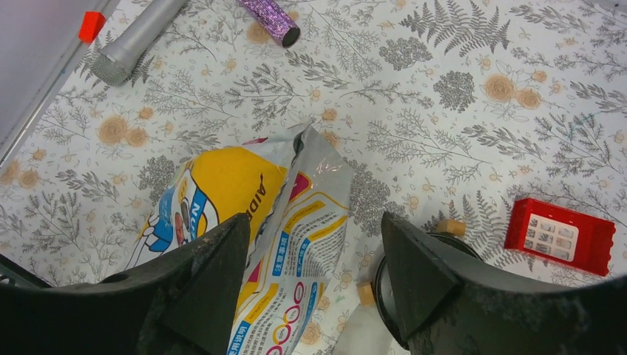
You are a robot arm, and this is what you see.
**Question:** From the wrist camera, does the purple glitter tube show up left or right of the gripper?
**Answer:** left

**Question:** how far to the red box at (556,233) from the fingertips
Report lengths in inches.
**Answer:** 15.4

**Question:** Given the gripper's current pointing direction, how far ahead of the fingertips is the purple glitter tube? Report lengths in inches.
**Answer:** 14.7

